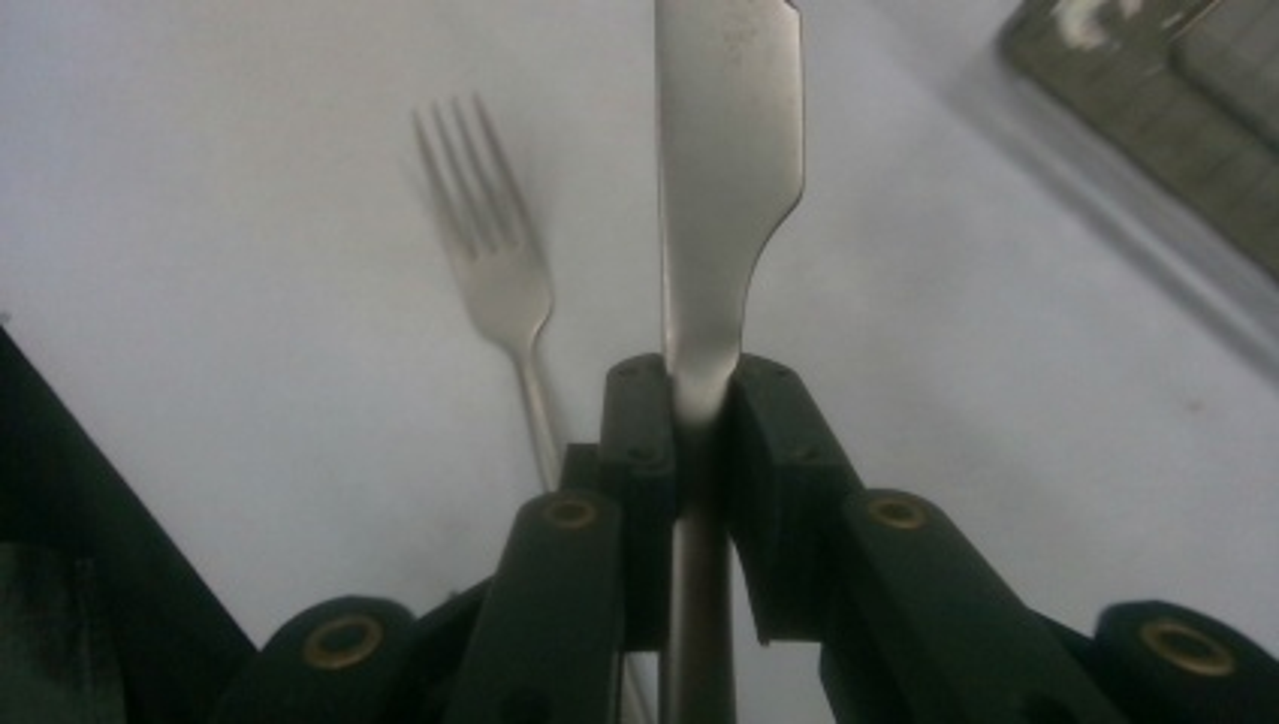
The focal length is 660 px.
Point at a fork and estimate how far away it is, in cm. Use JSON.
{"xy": [481, 212], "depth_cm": 18.7}
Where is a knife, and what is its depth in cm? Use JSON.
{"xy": [731, 82], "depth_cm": 8.1}
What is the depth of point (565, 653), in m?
0.05
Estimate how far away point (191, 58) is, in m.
0.20
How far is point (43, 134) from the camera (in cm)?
19.3
